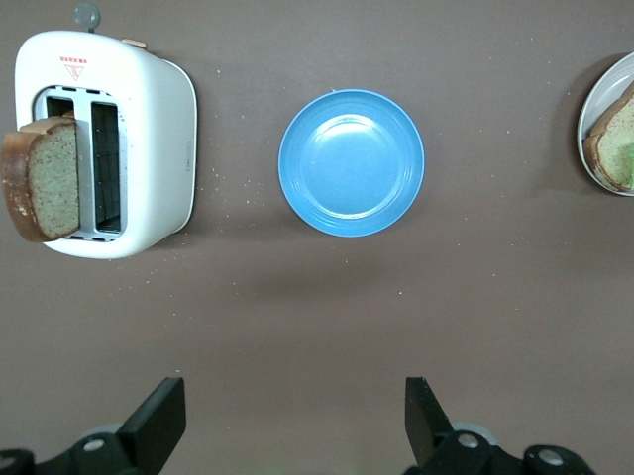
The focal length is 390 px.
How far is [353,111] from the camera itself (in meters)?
0.515

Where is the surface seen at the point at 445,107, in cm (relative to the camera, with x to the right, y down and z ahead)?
(17.3, -18.6, 52.9)

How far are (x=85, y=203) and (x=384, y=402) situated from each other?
1.755ft

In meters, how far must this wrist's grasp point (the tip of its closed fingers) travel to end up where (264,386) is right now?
0.510

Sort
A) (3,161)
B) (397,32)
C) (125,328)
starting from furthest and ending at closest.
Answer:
1. (125,328)
2. (397,32)
3. (3,161)

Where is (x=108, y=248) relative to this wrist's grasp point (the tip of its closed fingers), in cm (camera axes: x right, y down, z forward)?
(-21.1, -5.5, 23.5)

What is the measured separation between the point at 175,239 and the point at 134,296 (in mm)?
115

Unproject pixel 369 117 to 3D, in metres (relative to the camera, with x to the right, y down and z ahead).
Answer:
(0.067, -0.168, 0.518)

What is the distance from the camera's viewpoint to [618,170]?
51.8 centimetres

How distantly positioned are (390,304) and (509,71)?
1.218 ft

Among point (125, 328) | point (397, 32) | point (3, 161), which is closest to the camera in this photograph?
point (3, 161)

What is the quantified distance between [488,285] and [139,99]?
1.761 feet

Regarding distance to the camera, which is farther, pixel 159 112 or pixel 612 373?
pixel 612 373

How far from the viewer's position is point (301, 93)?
20.46 inches

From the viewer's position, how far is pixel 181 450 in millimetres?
665

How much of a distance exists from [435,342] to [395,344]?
65 mm

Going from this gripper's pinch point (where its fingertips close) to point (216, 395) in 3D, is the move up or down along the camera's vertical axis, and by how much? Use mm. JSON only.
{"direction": "down", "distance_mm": 194}

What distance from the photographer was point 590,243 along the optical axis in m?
0.585

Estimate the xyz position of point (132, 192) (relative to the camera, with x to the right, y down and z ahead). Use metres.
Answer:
(-0.189, -0.050, 0.385)

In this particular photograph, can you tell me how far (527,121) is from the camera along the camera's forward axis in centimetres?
53.6

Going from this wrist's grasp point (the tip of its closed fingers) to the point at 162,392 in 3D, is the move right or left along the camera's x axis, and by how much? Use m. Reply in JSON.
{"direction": "left", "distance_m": 0.046}

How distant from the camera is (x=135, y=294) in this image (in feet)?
1.929

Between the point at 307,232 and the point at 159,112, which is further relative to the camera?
the point at 307,232

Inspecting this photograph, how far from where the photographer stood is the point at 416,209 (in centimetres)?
56.5

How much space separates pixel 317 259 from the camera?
1.906 feet

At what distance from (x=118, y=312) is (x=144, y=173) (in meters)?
0.308

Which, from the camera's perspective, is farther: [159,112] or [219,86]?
[219,86]
